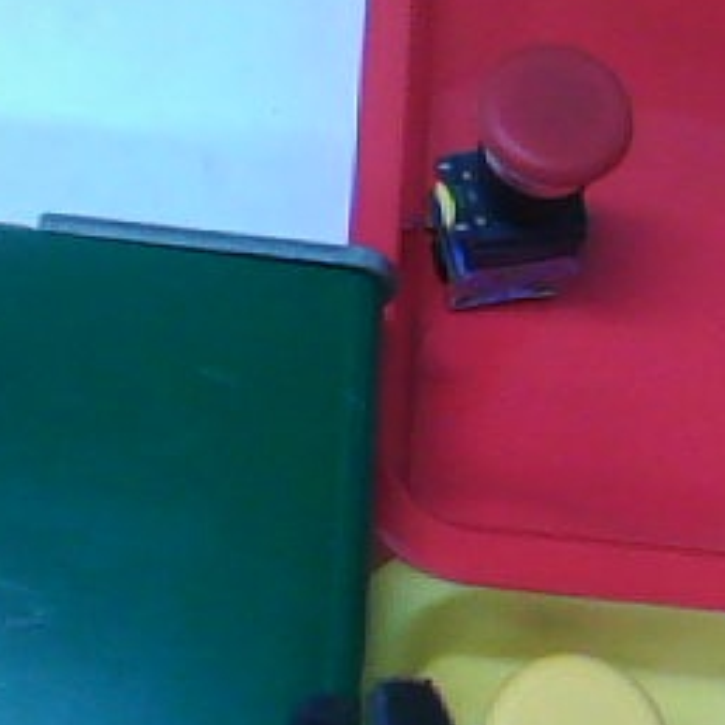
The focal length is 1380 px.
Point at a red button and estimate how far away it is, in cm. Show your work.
Position in the image: (554, 116)
Opposite edges: (481, 120), (630, 120)
Apparent size = 630 - 481 = 149 px
Actual size ≈ 3.6 cm
Depth = focal length * actual size / apparent size = 1380 * 3.6 / 149 = 33.3 cm
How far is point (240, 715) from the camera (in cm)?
27.5
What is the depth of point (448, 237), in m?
0.37
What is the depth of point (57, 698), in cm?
27.1
